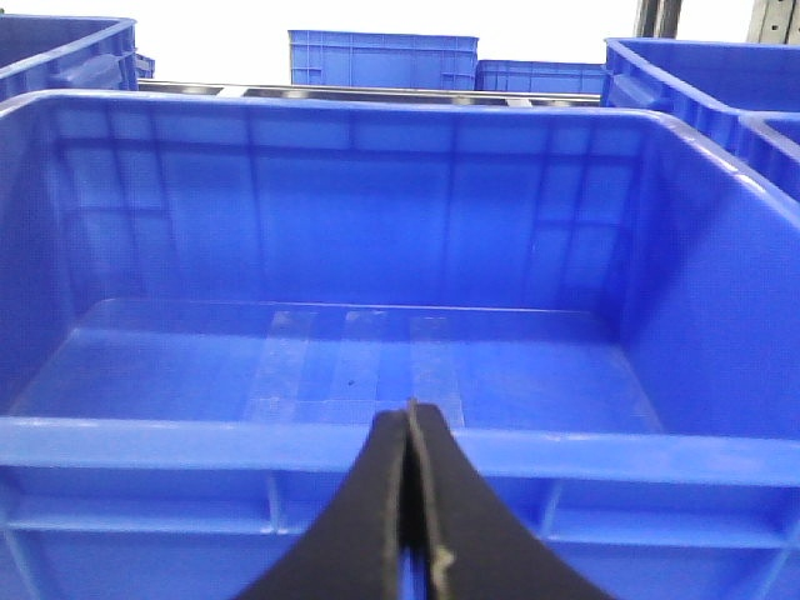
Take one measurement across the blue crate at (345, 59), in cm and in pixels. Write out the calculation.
True size ≈ 33.8 cm
Opposite edges: (292, 57), (475, 64)
Apparent size = √((475 - 292)² + (64 - 57)²) = 183 px
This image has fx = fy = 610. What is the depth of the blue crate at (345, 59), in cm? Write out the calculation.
Depth = focal length · true size / apparent size = 610 · 33.8 / 183 = 112.7 cm
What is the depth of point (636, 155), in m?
0.40
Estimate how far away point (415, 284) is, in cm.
45.1
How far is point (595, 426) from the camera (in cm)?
36.0
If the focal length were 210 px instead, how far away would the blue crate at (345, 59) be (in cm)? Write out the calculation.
Depth = focal length · true size / apparent size = 210 · 33.8 / 183 = 38.8 cm
